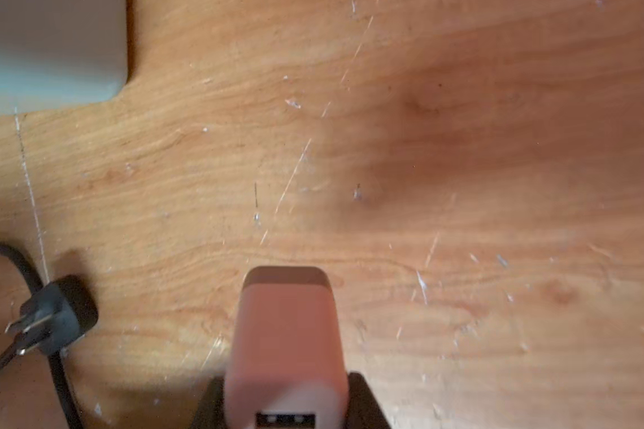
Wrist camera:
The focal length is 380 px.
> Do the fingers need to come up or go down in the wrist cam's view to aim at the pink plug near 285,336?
up
